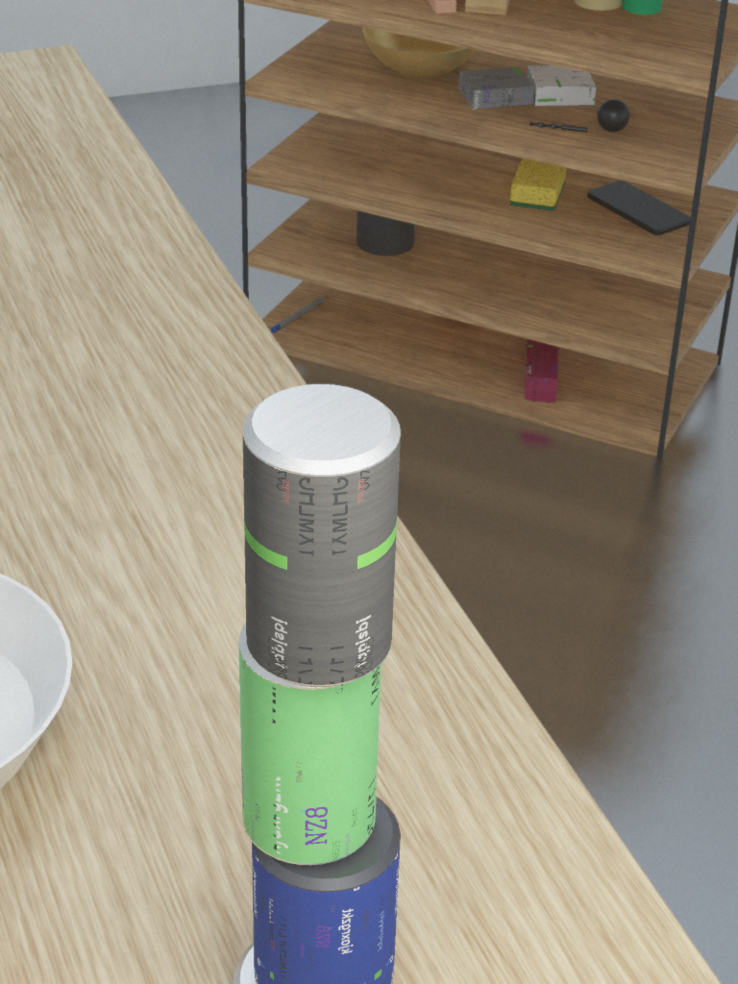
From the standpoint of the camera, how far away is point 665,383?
2655mm

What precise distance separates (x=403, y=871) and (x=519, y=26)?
5.004ft

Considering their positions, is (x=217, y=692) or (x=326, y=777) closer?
(x=326, y=777)

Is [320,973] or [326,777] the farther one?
[320,973]

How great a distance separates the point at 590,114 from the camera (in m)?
2.45

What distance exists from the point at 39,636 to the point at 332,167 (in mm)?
1524

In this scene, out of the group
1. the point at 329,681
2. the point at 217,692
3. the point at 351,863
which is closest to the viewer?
the point at 329,681

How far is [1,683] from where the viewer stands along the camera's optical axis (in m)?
1.20

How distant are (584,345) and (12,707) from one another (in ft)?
4.76

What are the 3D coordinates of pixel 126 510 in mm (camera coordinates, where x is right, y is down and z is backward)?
(-181, 14, -1362)

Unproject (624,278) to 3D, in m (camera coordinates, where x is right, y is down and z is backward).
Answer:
(0.368, -0.309, -2.636)

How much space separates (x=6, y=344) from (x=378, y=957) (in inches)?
31.00

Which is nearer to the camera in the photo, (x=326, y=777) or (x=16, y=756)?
(x=326, y=777)

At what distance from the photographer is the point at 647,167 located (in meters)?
2.33

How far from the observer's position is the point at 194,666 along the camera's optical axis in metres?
1.22

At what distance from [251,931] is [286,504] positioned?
14.97 inches

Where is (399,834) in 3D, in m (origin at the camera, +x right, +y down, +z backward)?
(0.015, 0.171, -0.909)

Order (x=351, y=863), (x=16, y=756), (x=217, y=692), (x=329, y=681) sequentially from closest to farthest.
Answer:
(x=329, y=681) → (x=351, y=863) → (x=16, y=756) → (x=217, y=692)

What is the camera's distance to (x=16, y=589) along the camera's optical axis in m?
1.22

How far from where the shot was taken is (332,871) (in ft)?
2.90

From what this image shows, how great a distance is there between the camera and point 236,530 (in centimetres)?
134.5

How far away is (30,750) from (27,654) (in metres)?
0.10

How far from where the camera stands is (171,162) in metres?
3.25
